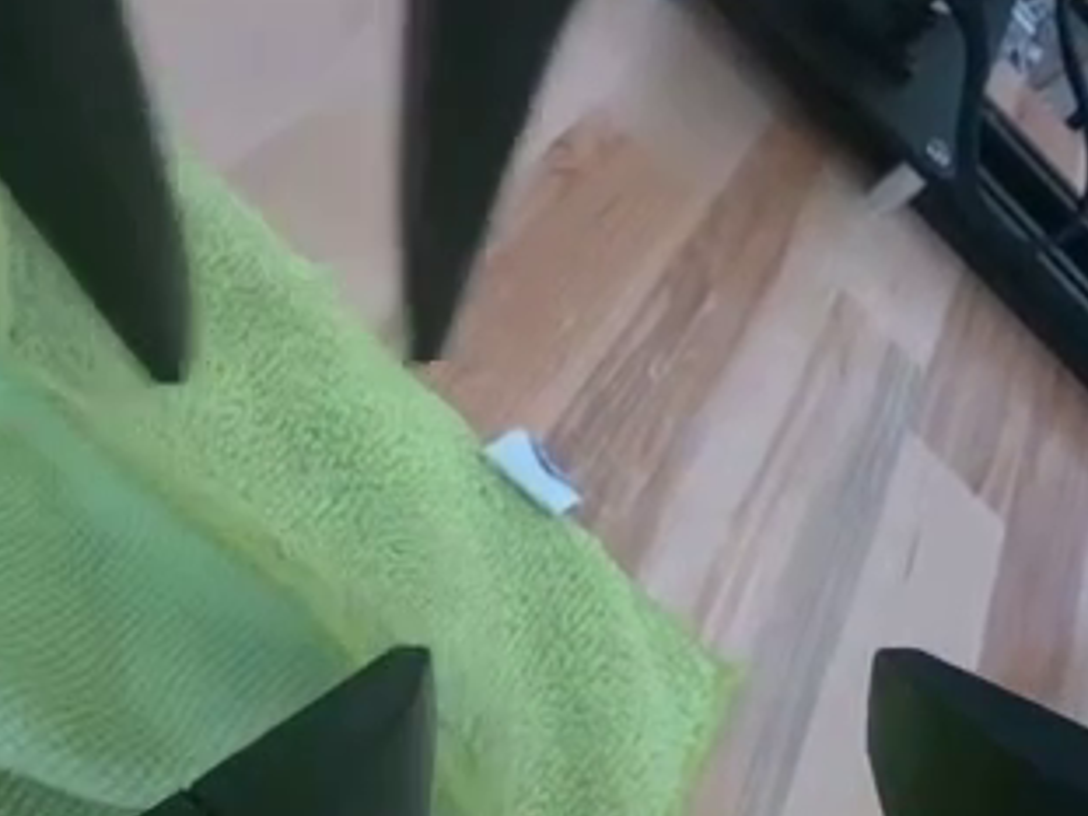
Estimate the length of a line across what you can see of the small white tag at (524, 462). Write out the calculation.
Physical span ≈ 2.3 cm
Edges: (496, 434), (575, 513)
Span in the image = √((575 − 496)² + (513 − 434)²) = 112 px
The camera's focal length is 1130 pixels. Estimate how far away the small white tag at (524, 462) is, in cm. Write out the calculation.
Distance from the camera = focal length × physical span ÷ span in the image = 1130 × 2.3 ÷ 112 = 23.2 cm
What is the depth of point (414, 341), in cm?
12.2
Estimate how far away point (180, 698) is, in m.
0.177
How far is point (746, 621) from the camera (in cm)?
25.8
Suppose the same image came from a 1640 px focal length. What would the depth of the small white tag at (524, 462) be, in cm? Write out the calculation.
Distance from the camera = focal length × physical span ÷ span in the image = 1640 × 2.3 ÷ 112 = 33.7 cm
